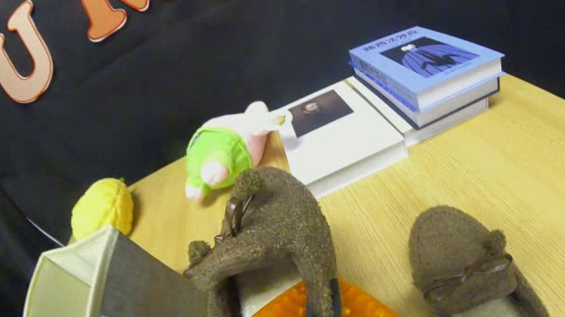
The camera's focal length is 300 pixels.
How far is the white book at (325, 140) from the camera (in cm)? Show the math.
Actual span ≈ 16.4 cm
Edge pixels: (287, 158), (381, 115)
Span in the image = sqrt((381 - 287)^2 + (158 - 115)^2) = 103 px
Distance = focal length * actual span / span in the image = 300 * 16.4 / 103 = 47.8 cm
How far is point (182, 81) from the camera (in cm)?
64.7
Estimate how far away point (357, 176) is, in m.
0.412
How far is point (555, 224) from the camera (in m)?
0.244
